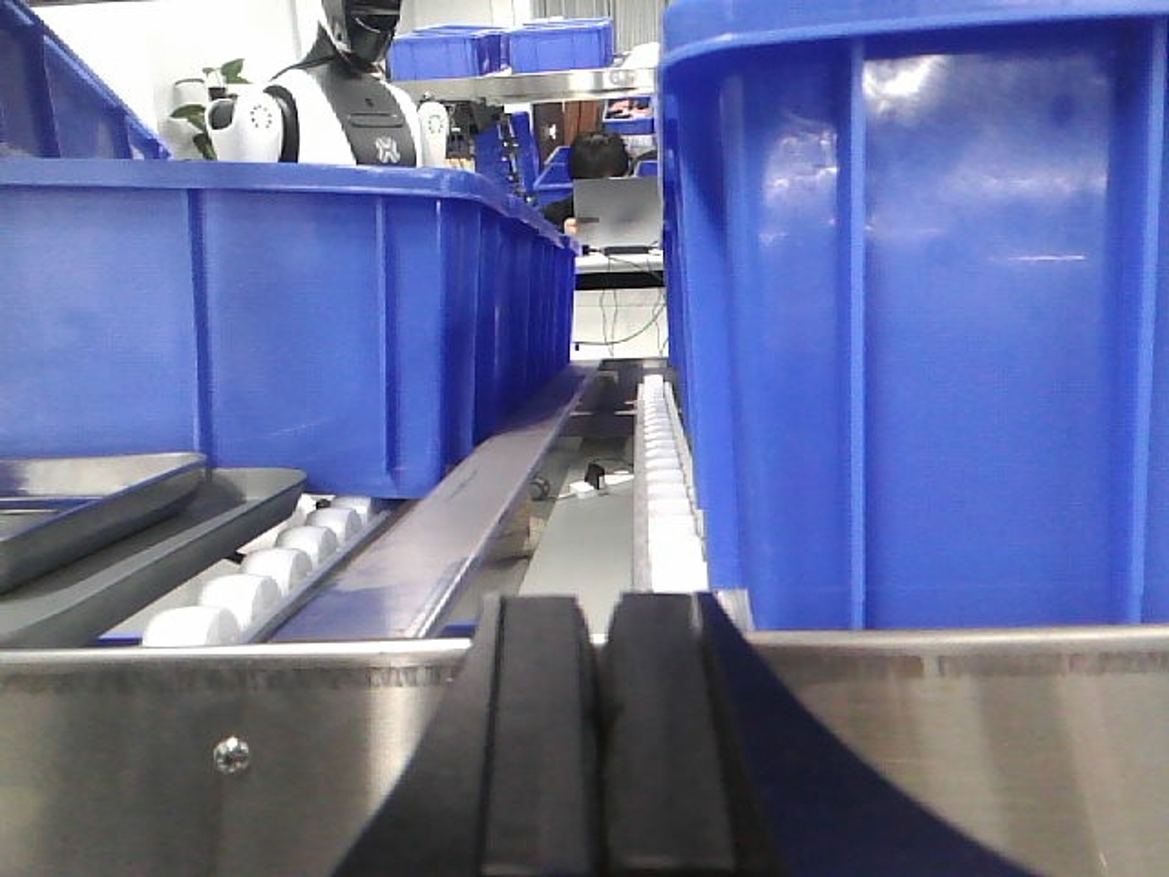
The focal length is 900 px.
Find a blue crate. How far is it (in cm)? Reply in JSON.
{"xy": [252, 315], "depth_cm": 47.1}
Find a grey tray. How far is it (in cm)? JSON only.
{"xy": [66, 607], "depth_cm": 29.0}
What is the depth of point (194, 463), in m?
0.46
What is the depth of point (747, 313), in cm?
22.3
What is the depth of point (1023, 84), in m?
0.20
